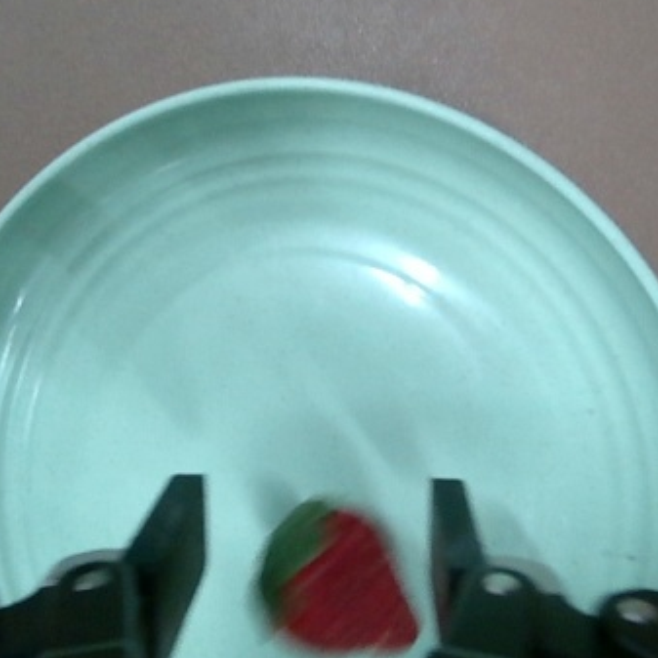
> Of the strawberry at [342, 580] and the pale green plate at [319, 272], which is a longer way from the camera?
The pale green plate, by depth.
